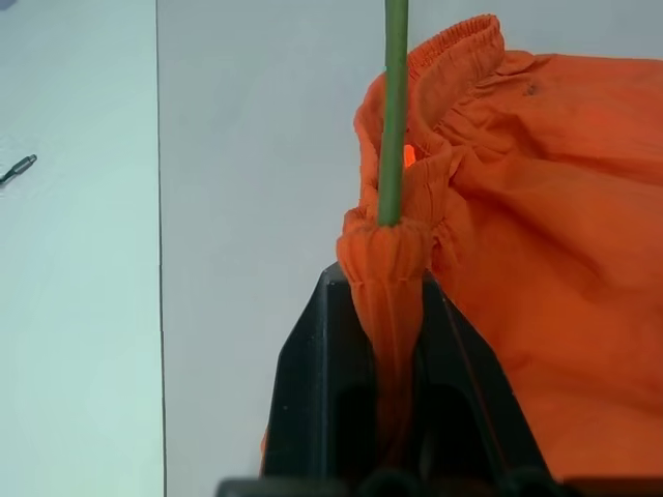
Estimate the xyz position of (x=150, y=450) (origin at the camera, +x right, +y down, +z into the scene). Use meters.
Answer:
(-0.107, 0.118, 0.243)

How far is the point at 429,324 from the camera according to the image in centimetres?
6.3

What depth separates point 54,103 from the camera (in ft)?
1.453

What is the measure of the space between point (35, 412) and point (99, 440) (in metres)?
0.072

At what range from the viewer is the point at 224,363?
243 millimetres

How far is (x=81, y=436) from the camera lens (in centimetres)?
26.9

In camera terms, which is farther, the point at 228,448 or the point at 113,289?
the point at 113,289

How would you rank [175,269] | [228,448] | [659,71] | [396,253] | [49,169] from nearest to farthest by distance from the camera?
[396,253] → [659,71] → [228,448] → [175,269] → [49,169]

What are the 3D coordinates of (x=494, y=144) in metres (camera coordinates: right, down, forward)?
(0.066, -0.044, 0.164)

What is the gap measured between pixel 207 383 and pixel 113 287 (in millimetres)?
121

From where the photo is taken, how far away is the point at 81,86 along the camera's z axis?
43.1cm

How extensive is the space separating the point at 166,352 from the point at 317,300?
0.230 metres

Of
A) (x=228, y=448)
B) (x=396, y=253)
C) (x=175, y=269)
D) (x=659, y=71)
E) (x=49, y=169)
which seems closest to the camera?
(x=396, y=253)

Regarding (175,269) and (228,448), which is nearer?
(228,448)

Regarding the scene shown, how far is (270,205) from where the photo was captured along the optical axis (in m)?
0.269

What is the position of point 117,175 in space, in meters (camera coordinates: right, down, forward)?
(-0.183, -0.067, 0.352)

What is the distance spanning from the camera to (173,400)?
0.249 metres

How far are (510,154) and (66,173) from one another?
1.287 feet

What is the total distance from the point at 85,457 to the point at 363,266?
287 mm

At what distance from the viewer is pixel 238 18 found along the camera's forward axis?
0.359m

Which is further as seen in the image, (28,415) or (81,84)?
(81,84)

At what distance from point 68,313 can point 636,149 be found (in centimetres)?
36.8

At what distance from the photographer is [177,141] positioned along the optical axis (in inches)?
13.12
